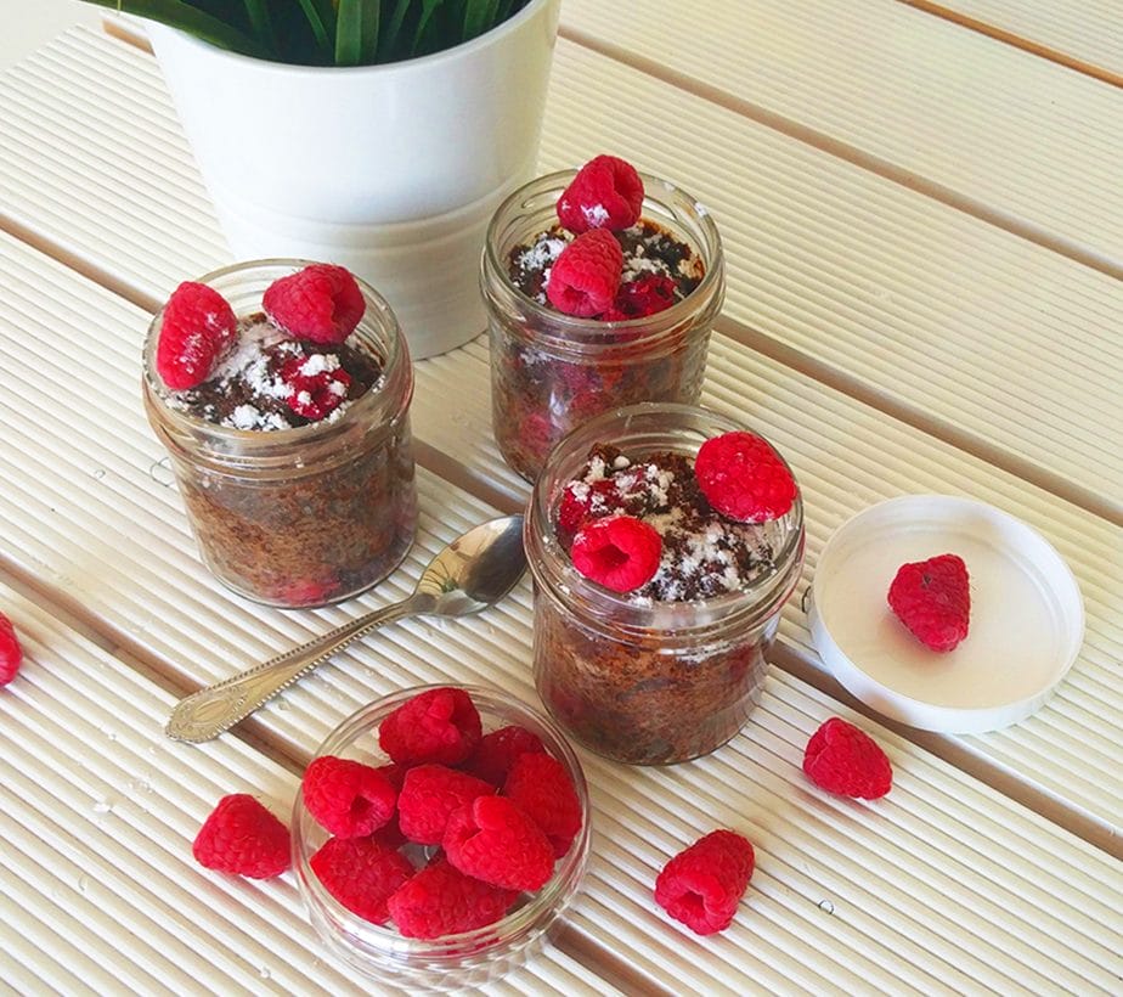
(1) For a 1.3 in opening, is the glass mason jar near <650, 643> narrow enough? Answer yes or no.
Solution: No.
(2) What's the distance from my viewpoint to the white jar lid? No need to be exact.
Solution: 23 in.
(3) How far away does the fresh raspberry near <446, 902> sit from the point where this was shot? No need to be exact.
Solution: 19 in.
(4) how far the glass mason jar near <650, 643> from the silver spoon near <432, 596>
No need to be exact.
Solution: 3 in.
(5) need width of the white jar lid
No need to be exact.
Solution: 3 in.
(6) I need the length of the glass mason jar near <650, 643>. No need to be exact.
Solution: 4 in.
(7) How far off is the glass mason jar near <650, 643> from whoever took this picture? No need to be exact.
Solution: 20 in.
